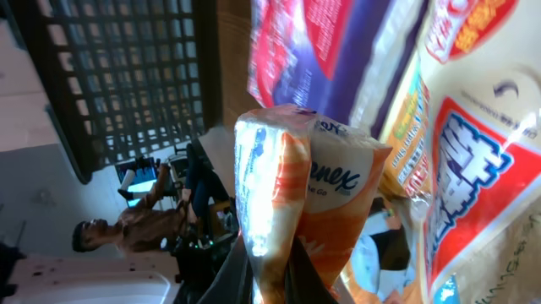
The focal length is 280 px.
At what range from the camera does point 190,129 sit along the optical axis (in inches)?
21.55

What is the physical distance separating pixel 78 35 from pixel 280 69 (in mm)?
351

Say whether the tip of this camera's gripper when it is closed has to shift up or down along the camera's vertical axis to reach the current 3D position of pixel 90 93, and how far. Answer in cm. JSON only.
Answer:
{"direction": "up", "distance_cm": 12.3}

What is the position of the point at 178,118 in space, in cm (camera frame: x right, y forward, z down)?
(-17.0, 52.0, -6.1)

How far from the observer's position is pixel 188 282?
16.51 inches

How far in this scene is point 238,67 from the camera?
42.6cm

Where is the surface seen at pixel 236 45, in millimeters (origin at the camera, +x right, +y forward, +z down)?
(-49, 418, -162)

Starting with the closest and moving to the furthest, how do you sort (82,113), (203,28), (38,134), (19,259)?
1. (19,259)
2. (82,113)
3. (203,28)
4. (38,134)

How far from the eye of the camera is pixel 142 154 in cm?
51.0

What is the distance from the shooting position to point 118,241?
393mm

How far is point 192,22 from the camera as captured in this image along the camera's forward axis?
45.6 centimetres

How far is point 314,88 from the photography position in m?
0.15

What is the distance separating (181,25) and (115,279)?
39.1 cm

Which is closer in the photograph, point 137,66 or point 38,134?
point 137,66

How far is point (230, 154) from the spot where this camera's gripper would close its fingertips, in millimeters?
490

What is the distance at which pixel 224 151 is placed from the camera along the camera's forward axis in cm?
61.6

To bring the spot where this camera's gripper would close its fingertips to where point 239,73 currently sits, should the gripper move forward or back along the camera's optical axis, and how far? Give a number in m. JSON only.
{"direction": "forward", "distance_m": 0.332}

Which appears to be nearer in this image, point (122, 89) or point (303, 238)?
point (303, 238)

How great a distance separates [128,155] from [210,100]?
0.602 feet

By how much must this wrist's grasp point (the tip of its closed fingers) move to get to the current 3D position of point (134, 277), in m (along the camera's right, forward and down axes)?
(-0.185, 0.283, 0.141)

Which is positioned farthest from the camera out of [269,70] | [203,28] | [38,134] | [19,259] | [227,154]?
[38,134]

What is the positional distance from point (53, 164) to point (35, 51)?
217.6cm

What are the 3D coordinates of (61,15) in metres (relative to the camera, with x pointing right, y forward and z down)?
(-0.273, 0.359, -0.179)

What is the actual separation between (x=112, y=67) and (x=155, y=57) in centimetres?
6.5

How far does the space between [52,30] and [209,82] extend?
0.24m

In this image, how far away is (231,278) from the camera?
0.07 metres

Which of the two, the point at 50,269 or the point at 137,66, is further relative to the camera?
the point at 137,66
